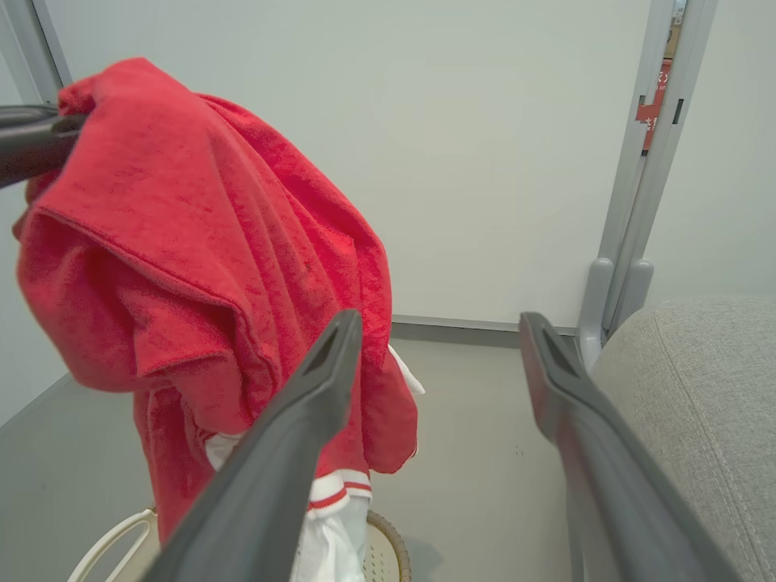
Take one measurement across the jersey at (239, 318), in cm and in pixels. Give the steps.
Actual span ≈ 14.4 cm
Endpoints: (110, 392), (379, 240)
Span in pixels = sqrt((379 - 110)^2 + (392 - 240)^2) = 309 px
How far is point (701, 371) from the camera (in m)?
0.318
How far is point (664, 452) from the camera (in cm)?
29.3
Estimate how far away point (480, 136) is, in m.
0.636
